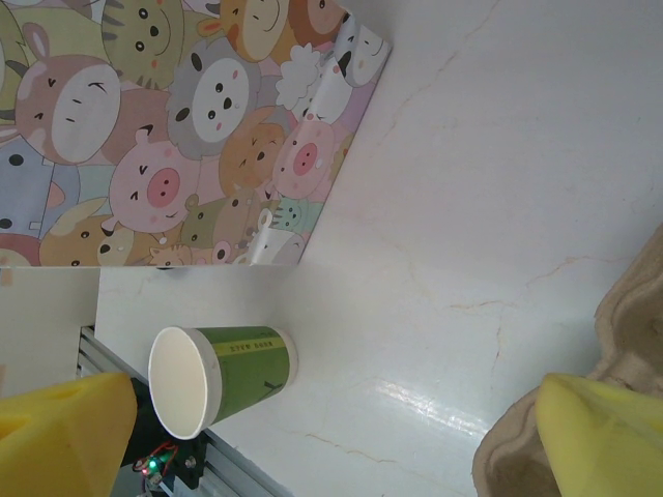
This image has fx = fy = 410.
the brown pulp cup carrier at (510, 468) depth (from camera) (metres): 0.23
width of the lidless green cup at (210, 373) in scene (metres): 0.07
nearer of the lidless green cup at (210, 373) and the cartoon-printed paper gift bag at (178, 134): cartoon-printed paper gift bag
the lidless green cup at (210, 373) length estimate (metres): 0.12
